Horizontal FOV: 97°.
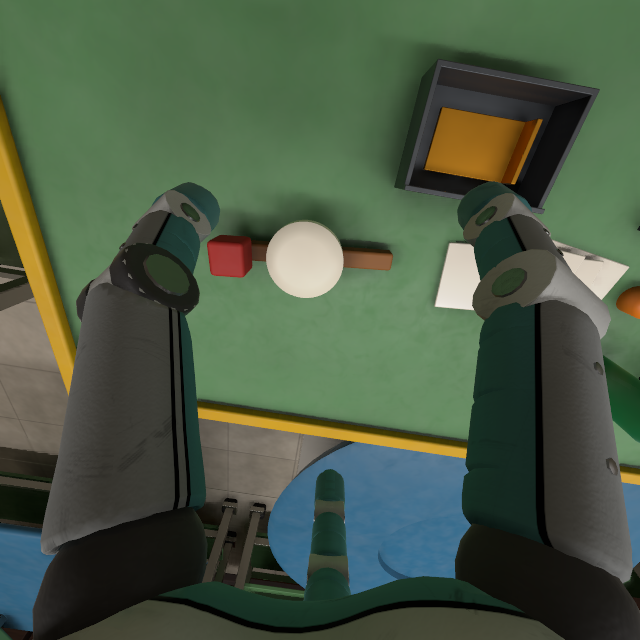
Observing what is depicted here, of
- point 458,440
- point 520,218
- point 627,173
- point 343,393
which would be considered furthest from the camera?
point 458,440

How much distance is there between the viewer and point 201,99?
29.5cm

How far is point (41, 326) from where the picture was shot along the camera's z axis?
1.470m

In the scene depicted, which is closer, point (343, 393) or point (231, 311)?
point (231, 311)

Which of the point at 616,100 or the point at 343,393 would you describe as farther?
the point at 343,393

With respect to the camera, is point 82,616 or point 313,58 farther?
point 313,58

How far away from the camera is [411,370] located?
0.440 metres

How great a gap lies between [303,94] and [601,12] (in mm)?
273

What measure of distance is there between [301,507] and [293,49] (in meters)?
0.872

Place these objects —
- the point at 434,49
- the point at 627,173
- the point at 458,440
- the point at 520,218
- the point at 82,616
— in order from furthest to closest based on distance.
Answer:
the point at 458,440 → the point at 627,173 → the point at 434,49 → the point at 520,218 → the point at 82,616

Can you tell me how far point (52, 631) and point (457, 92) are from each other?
1.287 feet

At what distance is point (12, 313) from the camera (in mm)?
1442

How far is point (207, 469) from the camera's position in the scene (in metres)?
1.950

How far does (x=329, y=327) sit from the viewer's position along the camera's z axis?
0.412 m

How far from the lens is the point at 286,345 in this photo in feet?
1.412

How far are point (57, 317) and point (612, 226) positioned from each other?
2.416 ft

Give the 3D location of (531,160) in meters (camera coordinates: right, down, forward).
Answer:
(0.225, -0.170, 0.300)

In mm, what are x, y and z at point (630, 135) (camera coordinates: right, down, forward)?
(319, -190, 290)

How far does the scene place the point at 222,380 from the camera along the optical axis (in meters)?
0.469

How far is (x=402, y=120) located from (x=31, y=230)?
46.2 centimetres

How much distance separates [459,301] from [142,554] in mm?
399

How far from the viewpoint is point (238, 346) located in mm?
436

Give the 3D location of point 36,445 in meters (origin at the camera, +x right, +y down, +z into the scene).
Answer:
(-1.939, 0.858, 1.927)
